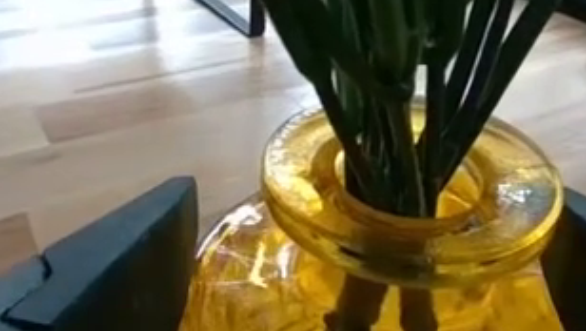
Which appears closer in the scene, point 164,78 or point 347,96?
point 347,96

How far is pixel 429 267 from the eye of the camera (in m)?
0.081

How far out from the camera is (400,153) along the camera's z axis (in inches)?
3.28

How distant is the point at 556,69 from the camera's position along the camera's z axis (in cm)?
36.6

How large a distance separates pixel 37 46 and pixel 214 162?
0.162 meters

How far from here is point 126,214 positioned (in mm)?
91

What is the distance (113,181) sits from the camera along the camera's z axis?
257 millimetres

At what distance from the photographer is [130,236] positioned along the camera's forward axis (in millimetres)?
83

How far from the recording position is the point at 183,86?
328 mm

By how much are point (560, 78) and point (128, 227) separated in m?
0.328

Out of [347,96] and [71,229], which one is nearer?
[347,96]

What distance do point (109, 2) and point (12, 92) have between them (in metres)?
0.138

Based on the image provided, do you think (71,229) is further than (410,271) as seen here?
Yes

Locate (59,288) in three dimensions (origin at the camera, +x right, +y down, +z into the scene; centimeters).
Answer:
(-2.5, 1.3, 6.9)

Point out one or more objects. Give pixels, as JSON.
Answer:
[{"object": "faceted yellow glass vase", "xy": [402, 284]}]

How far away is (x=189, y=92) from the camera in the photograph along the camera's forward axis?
1.057 ft

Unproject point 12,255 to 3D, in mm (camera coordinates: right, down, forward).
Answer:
(-96, 31, 219)
